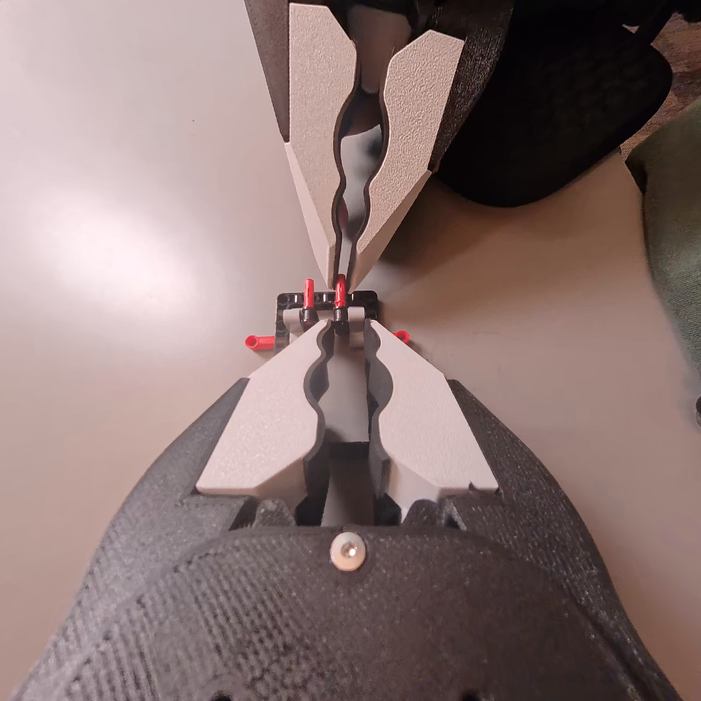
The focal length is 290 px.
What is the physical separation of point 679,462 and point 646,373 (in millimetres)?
44

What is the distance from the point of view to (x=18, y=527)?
5.51 inches

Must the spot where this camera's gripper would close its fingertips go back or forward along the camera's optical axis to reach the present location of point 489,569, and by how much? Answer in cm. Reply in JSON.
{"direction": "back", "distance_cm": 10.4}

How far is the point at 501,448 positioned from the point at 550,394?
10.6cm

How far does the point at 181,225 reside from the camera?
188 millimetres

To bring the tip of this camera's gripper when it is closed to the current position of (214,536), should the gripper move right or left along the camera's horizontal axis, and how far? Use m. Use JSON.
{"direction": "left", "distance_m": 0.026}

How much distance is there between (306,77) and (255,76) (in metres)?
0.168

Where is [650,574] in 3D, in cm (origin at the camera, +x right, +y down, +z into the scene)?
(13.4, 10.0, 13.1)

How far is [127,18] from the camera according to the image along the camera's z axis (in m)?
0.247

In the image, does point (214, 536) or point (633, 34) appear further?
point (633, 34)

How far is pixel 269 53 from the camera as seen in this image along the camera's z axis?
108 millimetres

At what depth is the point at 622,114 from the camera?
183mm

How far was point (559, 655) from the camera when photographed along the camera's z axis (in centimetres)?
4.0

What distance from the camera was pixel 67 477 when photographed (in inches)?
5.75

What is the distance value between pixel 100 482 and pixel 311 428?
0.139 m

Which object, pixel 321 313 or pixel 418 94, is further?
pixel 321 313

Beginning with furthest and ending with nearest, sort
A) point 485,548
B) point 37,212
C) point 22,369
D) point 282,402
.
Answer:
point 37,212, point 22,369, point 282,402, point 485,548

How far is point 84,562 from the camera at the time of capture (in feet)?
0.445

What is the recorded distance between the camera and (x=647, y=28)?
0.702ft

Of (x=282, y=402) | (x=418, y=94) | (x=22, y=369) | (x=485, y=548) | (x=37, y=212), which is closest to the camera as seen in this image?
(x=485, y=548)

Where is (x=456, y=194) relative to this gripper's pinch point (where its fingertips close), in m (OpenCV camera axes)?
(0.069, -0.088, 0.040)

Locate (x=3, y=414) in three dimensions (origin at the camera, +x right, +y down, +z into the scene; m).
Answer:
(-0.183, 0.034, 0.155)

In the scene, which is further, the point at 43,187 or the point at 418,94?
the point at 43,187

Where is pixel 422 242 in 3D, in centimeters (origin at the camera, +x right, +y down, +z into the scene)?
(4.5, -6.7, 18.3)

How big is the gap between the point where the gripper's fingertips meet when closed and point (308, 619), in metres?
0.122

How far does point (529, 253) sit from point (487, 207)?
40mm

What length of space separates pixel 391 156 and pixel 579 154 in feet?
0.459
